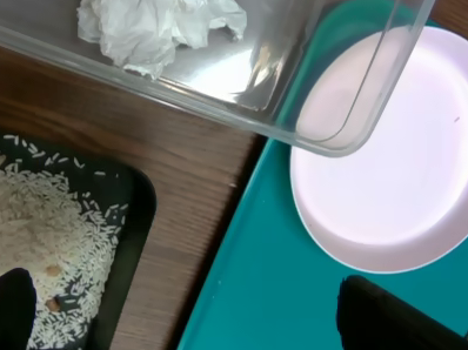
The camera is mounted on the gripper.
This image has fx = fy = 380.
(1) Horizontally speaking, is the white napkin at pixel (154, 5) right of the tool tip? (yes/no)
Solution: no
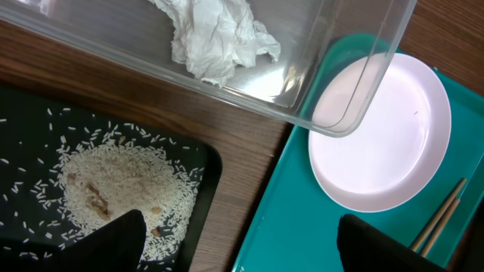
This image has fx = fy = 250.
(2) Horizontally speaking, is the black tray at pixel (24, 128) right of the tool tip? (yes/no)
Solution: no
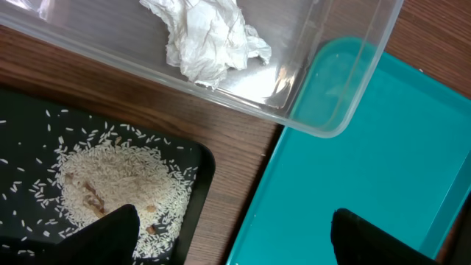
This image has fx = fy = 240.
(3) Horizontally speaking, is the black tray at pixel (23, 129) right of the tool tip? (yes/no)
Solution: no
